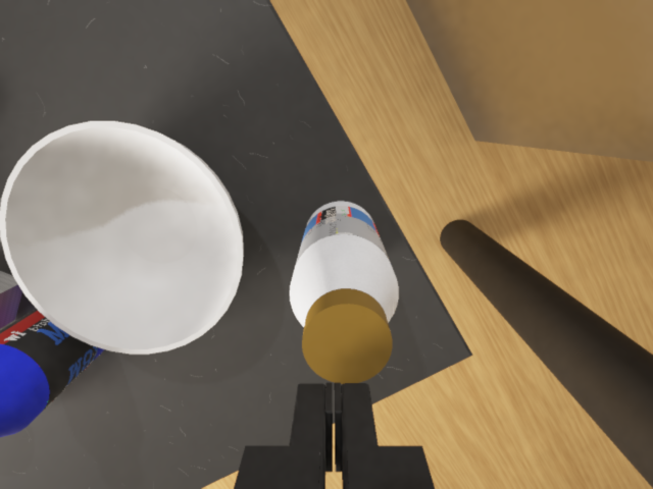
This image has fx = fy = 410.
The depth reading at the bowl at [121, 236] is 26.5 cm.
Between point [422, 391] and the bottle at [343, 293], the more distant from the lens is point [422, 391].
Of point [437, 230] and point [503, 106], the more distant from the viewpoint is point [437, 230].
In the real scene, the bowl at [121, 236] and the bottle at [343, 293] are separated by 18.8 cm, point to point.
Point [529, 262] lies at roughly 100.8 cm from the camera.
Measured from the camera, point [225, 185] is 25.9 cm away.
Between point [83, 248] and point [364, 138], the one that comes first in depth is point [83, 248].
